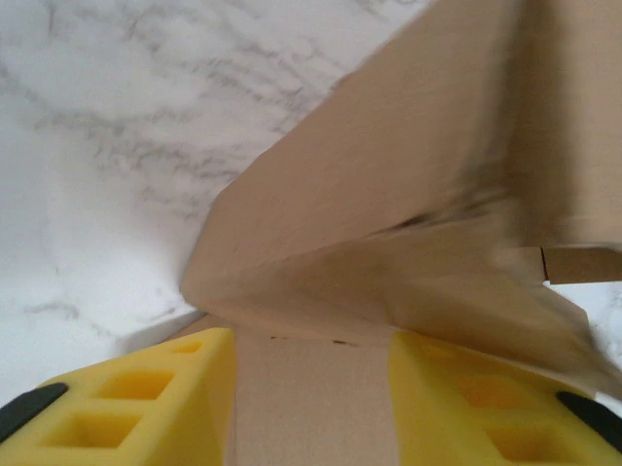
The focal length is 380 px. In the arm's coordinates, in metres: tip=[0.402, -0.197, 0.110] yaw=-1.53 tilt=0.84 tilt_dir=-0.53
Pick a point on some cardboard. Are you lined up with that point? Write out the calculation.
Cardboard: pixel (390, 217)
Spot straight below the gripper: (209, 323)
Offset right in the image: about -0.013 m (measured parallel to the ground, though from here the point appears right of the landing spot)
Offset up in the image: about 0.026 m
Image right, in the arm's axes = (cos(yaw), sin(yaw)) = (cos(-1.53), sin(-1.53)) = (0.041, -0.999)
Image up, in the arm's axes = (-sin(yaw), cos(yaw)) = (0.999, 0.041)
Move = offset right * image right + offset up * image up = -0.013 * (0.041, -0.999) + 0.026 * (0.999, 0.041) = (0.025, 0.014) m
Goal = tip + move = (0.402, -0.197) + (0.025, 0.014) = (0.427, -0.183) m
Length of the move = sqrt(0.025^2 + 0.014^2) = 0.029 m
Lined up (within 0.02 m)? 0.029 >= 0.02, so no
